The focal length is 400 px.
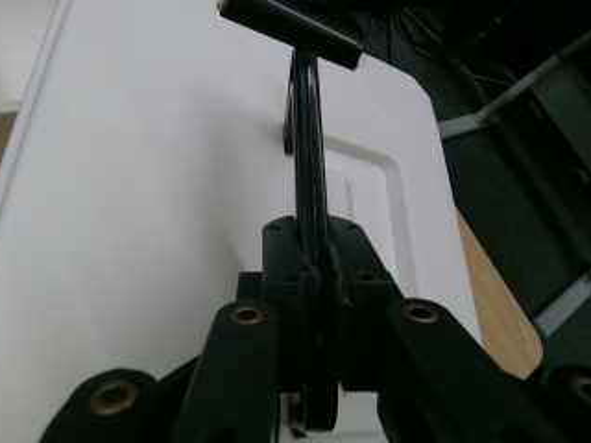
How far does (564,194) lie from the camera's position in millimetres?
1727

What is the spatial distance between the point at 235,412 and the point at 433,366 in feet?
0.095

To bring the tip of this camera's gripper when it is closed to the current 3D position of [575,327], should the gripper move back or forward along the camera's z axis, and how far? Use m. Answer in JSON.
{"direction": "forward", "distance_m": 1.302}

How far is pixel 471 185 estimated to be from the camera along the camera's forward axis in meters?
1.488

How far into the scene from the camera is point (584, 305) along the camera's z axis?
148.2 cm

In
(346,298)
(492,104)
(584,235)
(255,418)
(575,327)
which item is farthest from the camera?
(584,235)

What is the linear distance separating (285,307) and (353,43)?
0.256 ft

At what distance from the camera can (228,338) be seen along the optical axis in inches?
2.51

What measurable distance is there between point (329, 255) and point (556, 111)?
1.597 meters

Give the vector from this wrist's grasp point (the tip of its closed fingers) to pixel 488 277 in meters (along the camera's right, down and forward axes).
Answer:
(0.209, 0.056, 0.340)

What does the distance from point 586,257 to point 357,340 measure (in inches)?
75.34

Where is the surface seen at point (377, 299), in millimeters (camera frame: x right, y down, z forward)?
(15, 15, 76)

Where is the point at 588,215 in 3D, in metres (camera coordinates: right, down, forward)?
(1.231, -0.027, 1.748)

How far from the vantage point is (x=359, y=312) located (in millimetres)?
76

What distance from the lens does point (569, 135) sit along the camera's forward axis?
1379 mm

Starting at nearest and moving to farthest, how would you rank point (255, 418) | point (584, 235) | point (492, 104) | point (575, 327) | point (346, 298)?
point (255, 418), point (346, 298), point (575, 327), point (492, 104), point (584, 235)

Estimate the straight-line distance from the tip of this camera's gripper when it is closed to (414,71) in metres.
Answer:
1.680

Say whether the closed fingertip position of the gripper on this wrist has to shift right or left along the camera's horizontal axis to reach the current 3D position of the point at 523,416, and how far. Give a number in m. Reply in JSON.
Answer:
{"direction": "right", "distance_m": 0.025}

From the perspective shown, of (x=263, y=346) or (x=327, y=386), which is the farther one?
(x=327, y=386)

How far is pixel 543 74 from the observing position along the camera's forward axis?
1.363m

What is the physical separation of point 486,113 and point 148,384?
1.727 m

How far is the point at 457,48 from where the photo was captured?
1.677 meters

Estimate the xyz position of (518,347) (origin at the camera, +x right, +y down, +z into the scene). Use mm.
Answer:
(235, 134, 435)

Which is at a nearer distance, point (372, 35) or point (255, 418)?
point (255, 418)

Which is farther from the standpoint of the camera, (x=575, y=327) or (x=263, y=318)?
(x=575, y=327)

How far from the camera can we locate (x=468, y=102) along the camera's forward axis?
1.674 meters

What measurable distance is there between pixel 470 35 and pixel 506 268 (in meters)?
0.963
